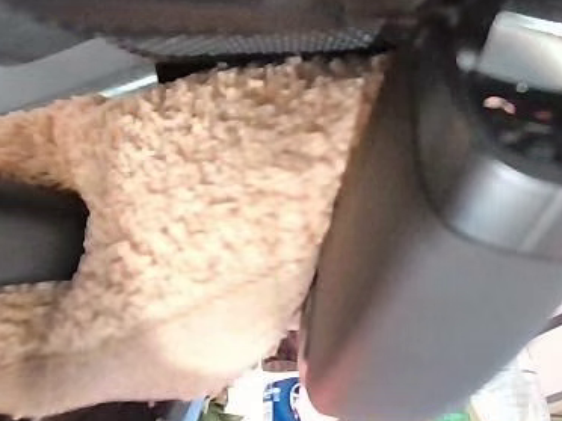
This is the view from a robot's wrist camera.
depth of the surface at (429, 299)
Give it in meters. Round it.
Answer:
0.07 m
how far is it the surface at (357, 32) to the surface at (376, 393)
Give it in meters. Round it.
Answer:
0.07 m
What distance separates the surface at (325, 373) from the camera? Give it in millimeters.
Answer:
102 mm
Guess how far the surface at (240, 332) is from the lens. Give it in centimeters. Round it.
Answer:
11 cm
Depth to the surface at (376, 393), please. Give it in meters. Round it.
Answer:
0.10 m
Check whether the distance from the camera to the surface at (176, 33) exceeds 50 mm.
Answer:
yep
